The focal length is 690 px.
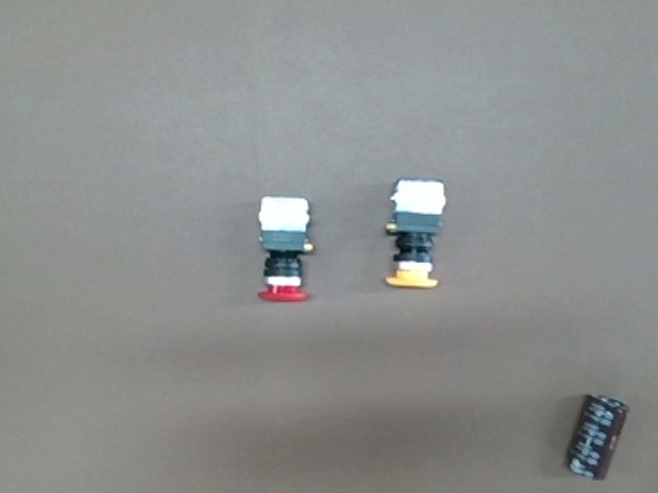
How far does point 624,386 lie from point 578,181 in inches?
6.60

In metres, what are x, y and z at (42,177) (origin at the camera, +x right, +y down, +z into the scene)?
(-0.227, -0.054, 0.543)

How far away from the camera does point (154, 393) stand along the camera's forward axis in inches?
21.75

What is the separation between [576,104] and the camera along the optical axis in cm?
54.1

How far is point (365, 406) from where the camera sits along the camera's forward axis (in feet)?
1.815

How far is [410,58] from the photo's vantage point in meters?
0.539

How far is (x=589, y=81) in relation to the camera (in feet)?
1.771

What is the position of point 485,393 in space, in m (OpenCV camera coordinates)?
(0.125, 0.119, 0.552)

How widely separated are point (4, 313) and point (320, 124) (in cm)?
29.7

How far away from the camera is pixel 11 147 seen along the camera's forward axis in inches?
21.34

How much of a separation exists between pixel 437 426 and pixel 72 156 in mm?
361

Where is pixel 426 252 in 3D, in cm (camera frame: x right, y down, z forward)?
(7.2, 0.6, 52.4)

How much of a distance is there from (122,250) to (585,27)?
15.38 inches

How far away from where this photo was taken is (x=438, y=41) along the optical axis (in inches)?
21.19

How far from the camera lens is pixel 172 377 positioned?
1.811 ft

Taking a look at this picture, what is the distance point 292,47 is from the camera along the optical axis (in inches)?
21.20

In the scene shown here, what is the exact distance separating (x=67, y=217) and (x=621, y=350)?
1.483 ft

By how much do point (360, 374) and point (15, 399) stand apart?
287 mm
